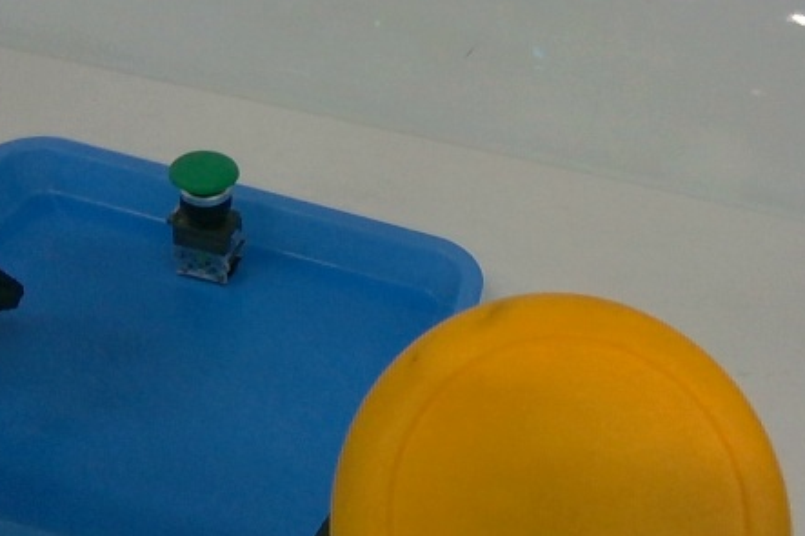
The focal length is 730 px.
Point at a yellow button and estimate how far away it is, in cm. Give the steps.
Location: (564, 507)
Opposite edges: (333, 494), (785, 494)
Size in pixels = 785 - 333 = 452 px
True size: about 4.0 cm
Distance = focal length * true size / size in pixels = 730 * 4.0 / 452 = 6.5 cm
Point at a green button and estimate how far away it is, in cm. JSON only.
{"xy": [202, 177], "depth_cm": 39.9}
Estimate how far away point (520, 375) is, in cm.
6.5
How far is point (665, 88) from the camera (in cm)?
60.7
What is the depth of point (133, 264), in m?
0.44
